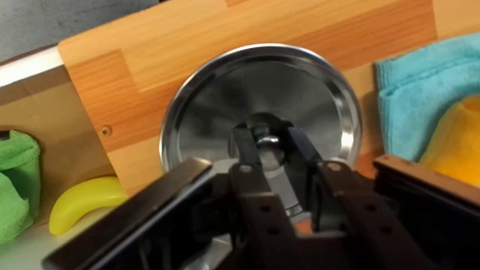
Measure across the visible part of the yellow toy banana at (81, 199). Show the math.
Actual span ≈ 2.8 cm
Edges: (74, 185), (88, 212)
Span in pixels = √((88 - 74)² + (212 - 185)²) = 30 px
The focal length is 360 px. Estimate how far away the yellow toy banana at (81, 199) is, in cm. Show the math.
Distance from the camera = focal length × actual span / span in pixels = 360 × 2.8 / 30 = 33.6 cm
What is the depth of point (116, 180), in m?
0.339
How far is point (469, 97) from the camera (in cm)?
20.7
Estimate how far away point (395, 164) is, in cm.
12.7
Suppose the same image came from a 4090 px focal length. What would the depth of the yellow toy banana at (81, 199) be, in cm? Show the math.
Distance from the camera = focal length × actual span / span in pixels = 4090 × 2.8 / 30 = 381.7 cm
